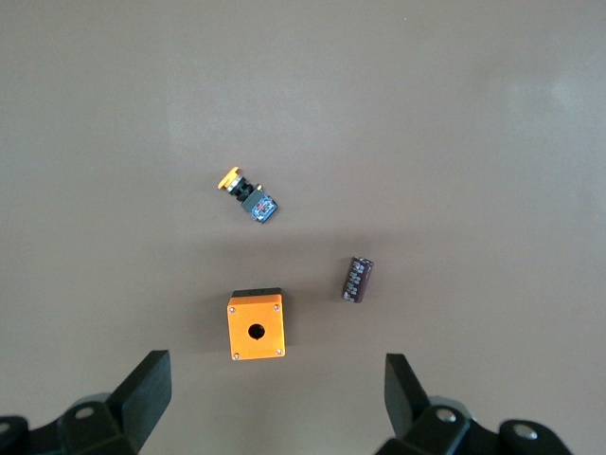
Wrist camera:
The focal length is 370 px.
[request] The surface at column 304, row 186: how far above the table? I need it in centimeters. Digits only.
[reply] 0.0
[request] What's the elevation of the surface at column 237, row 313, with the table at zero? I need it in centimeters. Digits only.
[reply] 6.0
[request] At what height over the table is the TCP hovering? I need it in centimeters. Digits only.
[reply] 36.8
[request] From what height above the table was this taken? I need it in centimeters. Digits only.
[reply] 52.0
